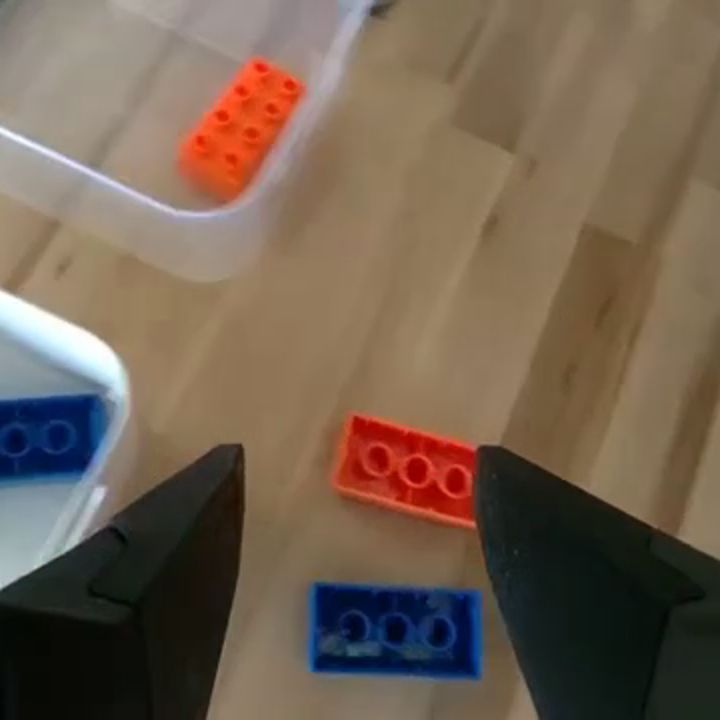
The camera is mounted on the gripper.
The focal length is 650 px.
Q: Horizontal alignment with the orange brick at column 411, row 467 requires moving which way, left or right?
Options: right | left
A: right
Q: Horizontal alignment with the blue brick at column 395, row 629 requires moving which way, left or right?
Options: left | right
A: right
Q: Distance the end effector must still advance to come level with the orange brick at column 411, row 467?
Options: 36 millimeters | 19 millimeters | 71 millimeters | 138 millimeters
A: 138 millimeters
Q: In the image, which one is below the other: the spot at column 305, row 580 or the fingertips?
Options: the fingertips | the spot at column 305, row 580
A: the spot at column 305, row 580
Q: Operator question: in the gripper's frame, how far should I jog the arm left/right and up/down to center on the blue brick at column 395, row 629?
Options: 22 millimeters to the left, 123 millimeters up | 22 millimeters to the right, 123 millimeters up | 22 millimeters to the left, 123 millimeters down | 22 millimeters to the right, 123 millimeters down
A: 22 millimeters to the right, 123 millimeters down
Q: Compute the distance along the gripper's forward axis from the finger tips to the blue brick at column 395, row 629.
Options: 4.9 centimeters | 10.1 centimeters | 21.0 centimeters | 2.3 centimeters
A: 10.1 centimeters
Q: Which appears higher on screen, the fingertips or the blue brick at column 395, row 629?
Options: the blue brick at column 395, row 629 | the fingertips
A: the fingertips
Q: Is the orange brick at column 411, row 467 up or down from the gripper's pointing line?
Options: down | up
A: down
